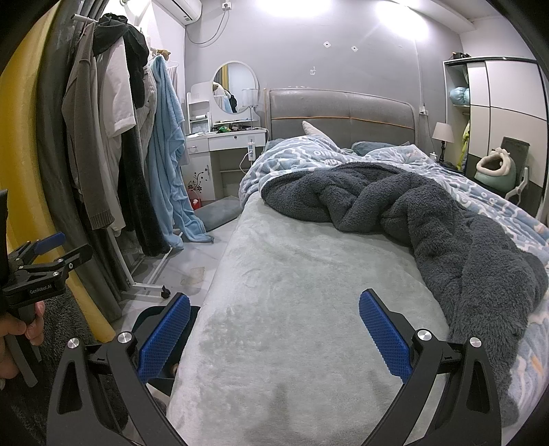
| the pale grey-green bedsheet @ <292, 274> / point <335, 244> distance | 0.143 metres. |
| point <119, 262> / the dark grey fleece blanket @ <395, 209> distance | 1.102 metres. |
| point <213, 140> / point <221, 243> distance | 0.885 metres. |
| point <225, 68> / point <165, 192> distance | 1.396 metres. |
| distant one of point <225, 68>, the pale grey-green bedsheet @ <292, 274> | Point <225, 68>. |
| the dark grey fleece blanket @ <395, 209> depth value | 0.400 metres. |
